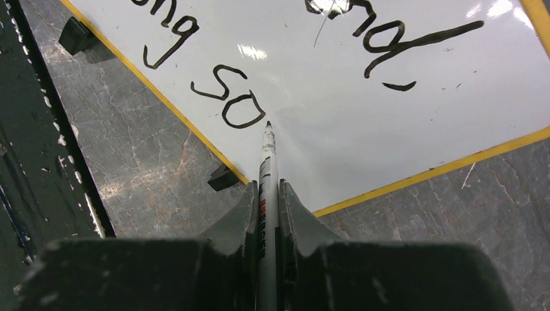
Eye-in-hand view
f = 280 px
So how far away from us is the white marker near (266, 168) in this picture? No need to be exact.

6 in

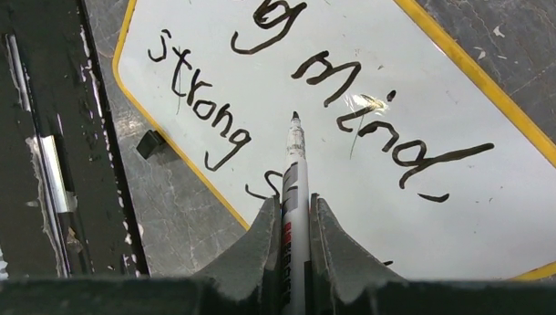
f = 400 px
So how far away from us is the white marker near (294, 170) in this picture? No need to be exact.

6 in

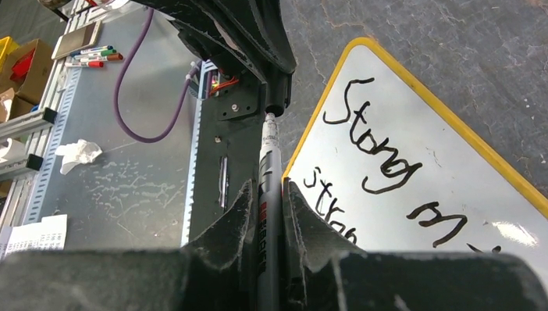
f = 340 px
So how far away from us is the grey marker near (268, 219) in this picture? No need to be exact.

5 in

